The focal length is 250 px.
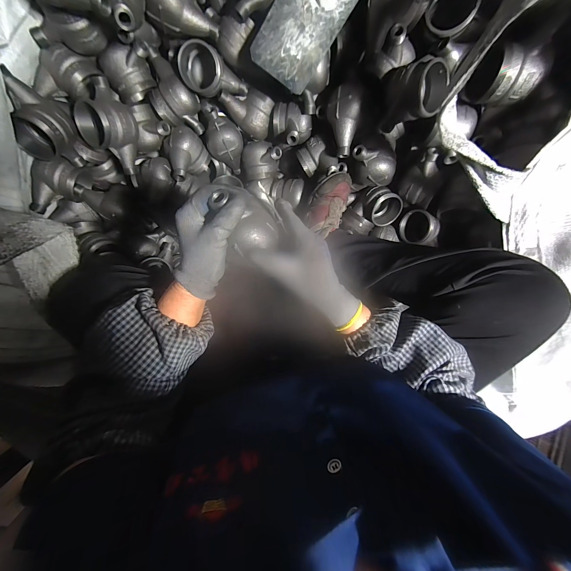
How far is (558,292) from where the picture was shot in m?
0.303

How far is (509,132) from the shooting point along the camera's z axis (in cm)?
46.0

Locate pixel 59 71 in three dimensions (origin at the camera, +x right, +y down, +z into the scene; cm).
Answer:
(-39.6, -37.6, 44.0)

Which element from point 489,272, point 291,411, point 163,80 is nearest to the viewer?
point 291,411

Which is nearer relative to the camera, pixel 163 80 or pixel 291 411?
pixel 291 411

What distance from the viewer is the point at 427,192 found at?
0.517 meters

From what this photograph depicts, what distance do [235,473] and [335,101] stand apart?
22.84 inches

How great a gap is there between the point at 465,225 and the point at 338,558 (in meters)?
0.571

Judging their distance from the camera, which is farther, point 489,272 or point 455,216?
point 455,216

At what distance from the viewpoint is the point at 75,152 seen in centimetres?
50.0

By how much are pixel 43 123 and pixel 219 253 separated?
0.426 meters

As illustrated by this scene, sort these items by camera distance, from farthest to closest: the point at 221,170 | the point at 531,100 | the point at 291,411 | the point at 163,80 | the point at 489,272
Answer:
1. the point at 221,170
2. the point at 163,80
3. the point at 531,100
4. the point at 489,272
5. the point at 291,411

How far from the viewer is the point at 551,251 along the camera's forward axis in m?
0.399

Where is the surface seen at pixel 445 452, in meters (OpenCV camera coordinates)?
(0.117, 0.122, 0.183)

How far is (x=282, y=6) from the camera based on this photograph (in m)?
0.422

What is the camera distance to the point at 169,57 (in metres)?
0.498

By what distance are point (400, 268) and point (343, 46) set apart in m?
0.414

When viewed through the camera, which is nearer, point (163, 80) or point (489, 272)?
point (489, 272)

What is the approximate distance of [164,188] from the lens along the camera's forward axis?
0.544m

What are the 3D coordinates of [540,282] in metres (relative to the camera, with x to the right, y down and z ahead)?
(0.309, -0.003, 0.304)

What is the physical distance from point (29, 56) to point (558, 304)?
87.9cm

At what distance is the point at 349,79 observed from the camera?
0.485m

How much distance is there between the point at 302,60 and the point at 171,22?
0.231m
